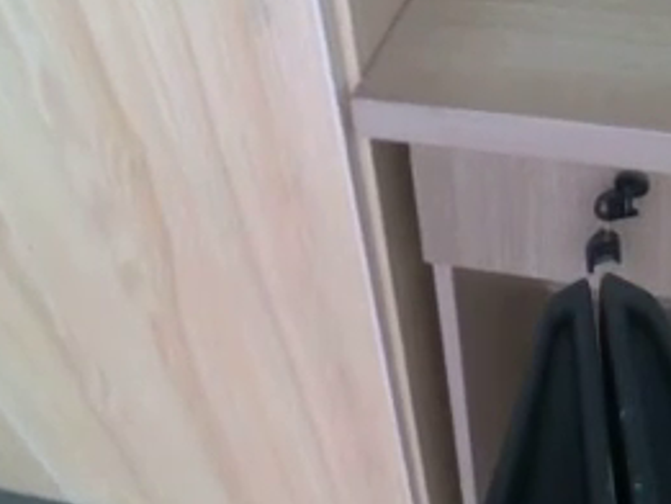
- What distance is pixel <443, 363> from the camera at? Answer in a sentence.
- Measured from the camera, pixel <443, 363> is 77.3 centimetres away.
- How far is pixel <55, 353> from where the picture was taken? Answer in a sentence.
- Looking through the camera, pixel <55, 353> is about 81.2 centimetres away.
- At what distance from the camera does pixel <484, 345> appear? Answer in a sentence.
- Measured from the camera, pixel <484, 345> is 75.1 centimetres away.
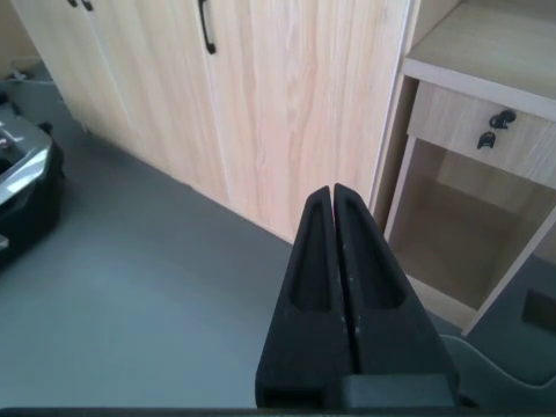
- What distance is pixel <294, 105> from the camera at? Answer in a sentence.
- Measured from the camera, pixel <294, 105> is 76.6 centimetres away.
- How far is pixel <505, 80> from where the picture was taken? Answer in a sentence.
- Looking through the camera, pixel <505, 80> is about 54.1 centimetres away.
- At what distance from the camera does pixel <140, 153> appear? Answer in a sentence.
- Measured from the camera, pixel <140, 153> is 125.8 centimetres away.
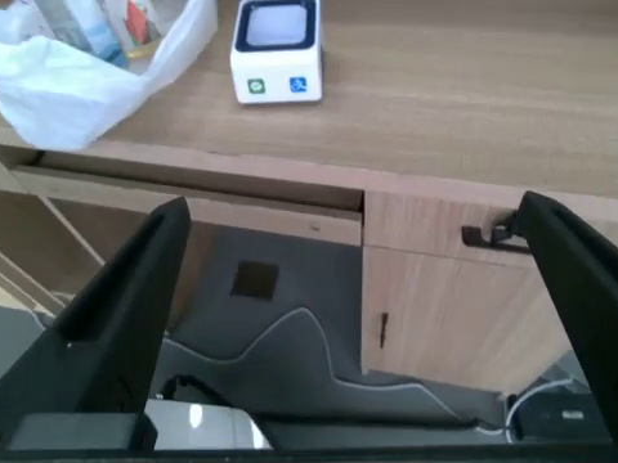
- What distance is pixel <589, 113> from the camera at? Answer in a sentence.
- Measured from the camera, pixel <589, 113> is 44.5 centimetres away.
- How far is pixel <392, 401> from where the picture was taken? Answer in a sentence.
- Looking through the camera, pixel <392, 401> is about 100.7 centimetres away.
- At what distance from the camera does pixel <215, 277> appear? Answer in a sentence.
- Measured from the camera, pixel <215, 277> is 120.3 centimetres away.
